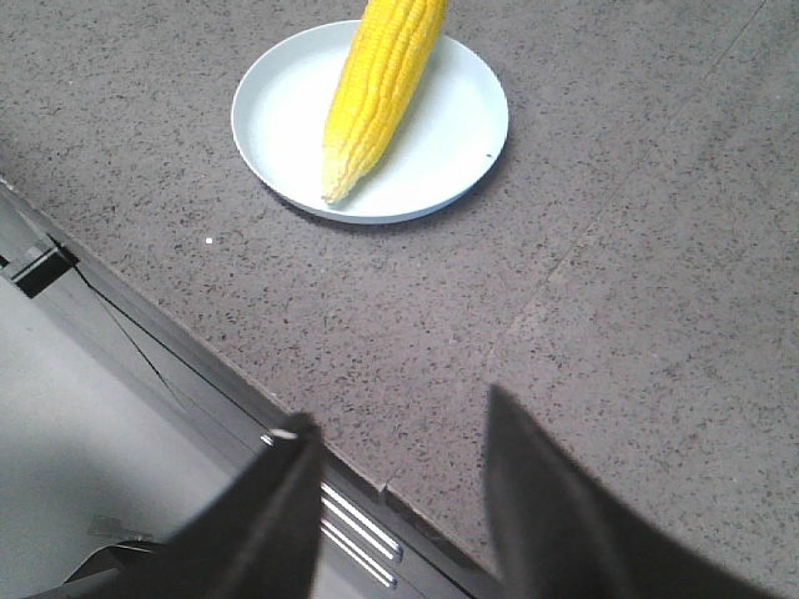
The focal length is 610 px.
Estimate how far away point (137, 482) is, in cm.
110.4
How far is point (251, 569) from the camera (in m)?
0.067
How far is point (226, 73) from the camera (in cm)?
45.6
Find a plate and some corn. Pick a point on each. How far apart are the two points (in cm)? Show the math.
Plate: pixel (451, 134), depth ~ 42.3 cm
Corn: pixel (397, 30), depth ~ 39.6 cm
Difference in the image plane ~ 7.0 cm
Depth difference = 42.3 - 39.6 = 2.7 cm
Distance = sqrt(difference in the image plane**2 + depth difference**2) = sqrt(7.0**2 + 2.7**2) = 7.5 cm
